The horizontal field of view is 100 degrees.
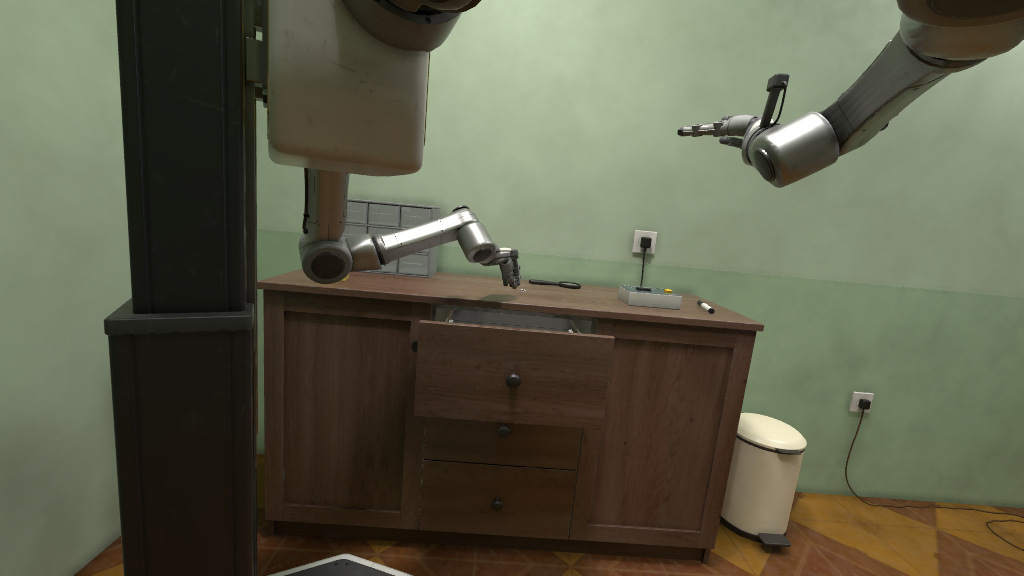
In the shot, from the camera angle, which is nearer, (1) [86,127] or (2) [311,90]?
(2) [311,90]

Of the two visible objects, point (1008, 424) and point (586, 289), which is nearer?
point (586, 289)

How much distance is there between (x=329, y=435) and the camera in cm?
125.2

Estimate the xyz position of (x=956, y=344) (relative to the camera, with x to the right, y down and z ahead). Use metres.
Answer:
(1.767, 0.225, 1.707)

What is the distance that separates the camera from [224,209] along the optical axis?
440 millimetres

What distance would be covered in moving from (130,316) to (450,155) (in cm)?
124.8

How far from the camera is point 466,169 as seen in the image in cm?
155.5

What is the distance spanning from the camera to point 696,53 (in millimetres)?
1504

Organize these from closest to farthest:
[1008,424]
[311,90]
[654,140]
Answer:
[311,90], [654,140], [1008,424]

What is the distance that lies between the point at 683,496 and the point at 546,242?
94.6 cm

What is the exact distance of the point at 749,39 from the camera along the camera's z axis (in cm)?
150.0

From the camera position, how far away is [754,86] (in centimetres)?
152.7

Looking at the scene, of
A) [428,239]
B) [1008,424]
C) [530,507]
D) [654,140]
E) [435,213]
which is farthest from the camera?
[1008,424]

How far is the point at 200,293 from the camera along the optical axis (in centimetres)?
44.4

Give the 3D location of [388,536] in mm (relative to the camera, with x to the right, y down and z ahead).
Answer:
(-385, 776, 1340)

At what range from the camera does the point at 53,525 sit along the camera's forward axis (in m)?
1.064

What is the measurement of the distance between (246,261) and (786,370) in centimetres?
188.7

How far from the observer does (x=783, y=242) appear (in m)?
1.625

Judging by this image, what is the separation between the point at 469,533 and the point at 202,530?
102.5 cm

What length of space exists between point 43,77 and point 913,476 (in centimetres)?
312.3

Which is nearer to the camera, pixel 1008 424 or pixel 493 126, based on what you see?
pixel 493 126

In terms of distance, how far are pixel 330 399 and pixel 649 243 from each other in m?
1.188

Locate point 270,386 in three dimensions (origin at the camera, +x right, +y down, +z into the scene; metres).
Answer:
(-0.683, 0.279, 1.214)
